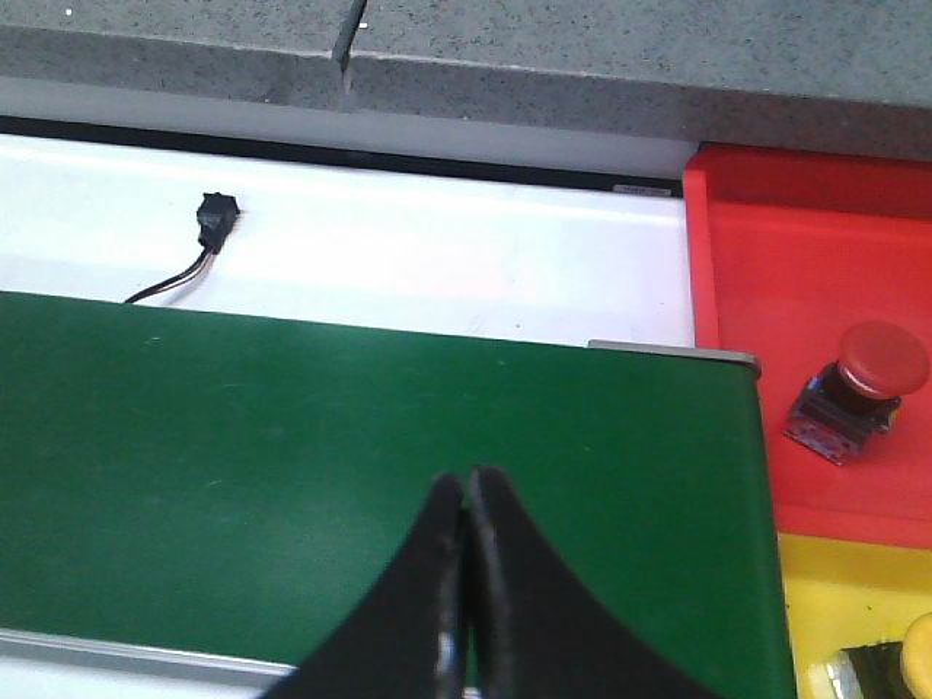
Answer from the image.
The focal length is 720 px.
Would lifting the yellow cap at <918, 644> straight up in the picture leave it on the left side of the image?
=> No.
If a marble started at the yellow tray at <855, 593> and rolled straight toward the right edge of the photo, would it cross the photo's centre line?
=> No.
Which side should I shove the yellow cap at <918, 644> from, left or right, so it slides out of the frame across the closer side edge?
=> Left.
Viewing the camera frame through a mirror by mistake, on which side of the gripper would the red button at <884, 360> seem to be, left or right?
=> Left.
